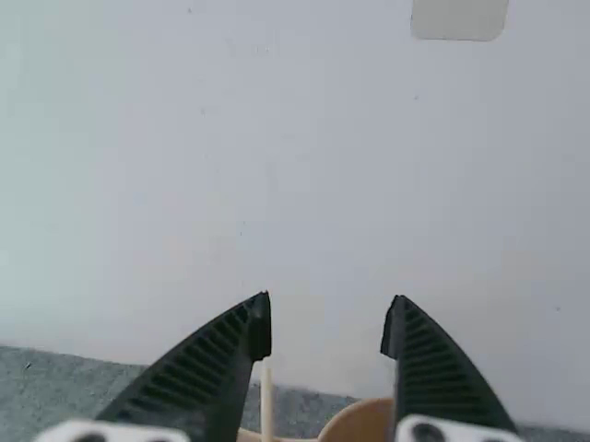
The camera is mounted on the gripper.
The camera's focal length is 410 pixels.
- distance camera the surface at <574, 70>
- 27.2 cm
- Relative to the camera, is the surface at <222, 145> nearer than the surface at <367, 54>?
- No
- whether the surface at <517, 236> is farther from the viewer than the surface at <169, 206>
- No
- From this vantage point, how far off is the surface at <559, 124>?
- 28.9 cm
- Is the camera more than 75 cm away from the surface at <427, 160>?
- No
